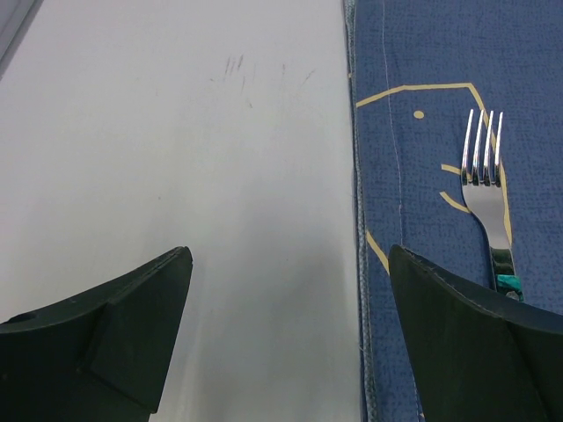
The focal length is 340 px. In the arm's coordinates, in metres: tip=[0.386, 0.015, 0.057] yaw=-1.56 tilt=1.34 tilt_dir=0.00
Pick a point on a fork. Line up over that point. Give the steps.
Fork: at (484, 198)
Where the gripper would land: (287, 280)
Offset right in the image ≈ 0.116 m
Offset up in the image ≈ 0.048 m
Image right, in the arm's axes = (cos(yaw), sin(yaw)) = (cos(-1.56), sin(-1.56)) = (0.011, -1.000)
Image up, in the arm's axes = (-sin(yaw), cos(yaw)) = (1.000, 0.011)
Move = offset right * image right + offset up * image up = 0.116 * (0.011, -1.000) + 0.048 * (1.000, 0.011) = (0.049, -0.115) m
Goal = tip + move = (0.386, 0.015) + (0.049, -0.115) = (0.435, -0.100) m
Distance to move = sqrt(0.049^2 + (-0.115)^2) = 0.125 m
Lined up already (within 0.02 m)? 0.125 >= 0.02, so no
